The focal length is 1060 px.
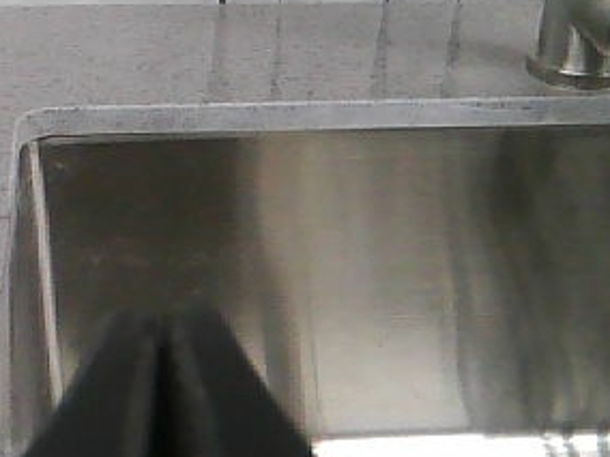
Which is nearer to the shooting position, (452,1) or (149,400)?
(149,400)

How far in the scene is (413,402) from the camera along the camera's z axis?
24.18 inches

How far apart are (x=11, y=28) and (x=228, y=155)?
0.173 m

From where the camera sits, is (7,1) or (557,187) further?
(7,1)

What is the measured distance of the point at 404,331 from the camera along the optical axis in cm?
59.0

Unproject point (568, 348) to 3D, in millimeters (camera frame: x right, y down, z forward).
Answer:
(141, 64, 618)

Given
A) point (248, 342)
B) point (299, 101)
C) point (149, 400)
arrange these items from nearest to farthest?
point (149, 400), point (299, 101), point (248, 342)

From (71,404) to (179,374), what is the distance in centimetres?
1.1

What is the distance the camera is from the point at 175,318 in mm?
114

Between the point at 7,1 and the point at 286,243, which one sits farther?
the point at 7,1

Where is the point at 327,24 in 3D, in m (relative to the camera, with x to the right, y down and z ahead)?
(0.014, -0.122, 0.634)

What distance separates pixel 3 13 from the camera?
2.043 feet

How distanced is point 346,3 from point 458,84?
146 millimetres

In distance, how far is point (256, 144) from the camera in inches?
20.64

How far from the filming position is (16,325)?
341 millimetres

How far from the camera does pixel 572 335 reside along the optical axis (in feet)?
2.014

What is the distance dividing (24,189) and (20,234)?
3.8 cm

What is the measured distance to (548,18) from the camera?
22.09 inches

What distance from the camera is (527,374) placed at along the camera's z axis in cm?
62.3

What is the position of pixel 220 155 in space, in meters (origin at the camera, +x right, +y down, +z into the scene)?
(-0.041, -0.036, 0.521)

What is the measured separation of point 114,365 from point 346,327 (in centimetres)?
48.6

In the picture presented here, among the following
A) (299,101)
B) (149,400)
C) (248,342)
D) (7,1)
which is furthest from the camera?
(7,1)

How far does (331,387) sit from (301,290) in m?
0.071
